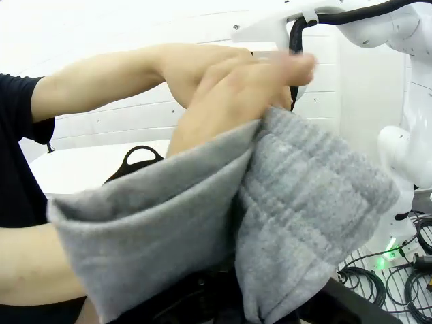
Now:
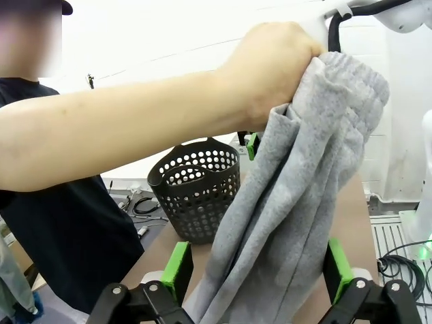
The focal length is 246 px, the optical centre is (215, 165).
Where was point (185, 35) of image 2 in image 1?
[134, 38]
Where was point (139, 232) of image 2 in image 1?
hidden
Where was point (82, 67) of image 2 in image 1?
[28, 68]
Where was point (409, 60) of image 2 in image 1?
[361, 70]
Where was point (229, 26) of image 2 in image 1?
[180, 31]
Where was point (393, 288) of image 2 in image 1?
on the gripper
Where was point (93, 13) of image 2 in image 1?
[43, 11]
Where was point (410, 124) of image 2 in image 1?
[359, 132]
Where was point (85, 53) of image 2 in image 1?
[31, 53]
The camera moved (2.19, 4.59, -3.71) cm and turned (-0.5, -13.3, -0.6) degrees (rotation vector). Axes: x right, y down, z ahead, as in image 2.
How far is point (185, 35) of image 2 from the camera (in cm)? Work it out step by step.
Match in image 1: (134, 38)
Lens distortion: too large to triangulate
Depth ≈ 180.6 cm
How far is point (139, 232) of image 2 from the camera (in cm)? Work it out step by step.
Match in image 1: hidden, so can't triangulate
Depth ≈ 217.3 cm
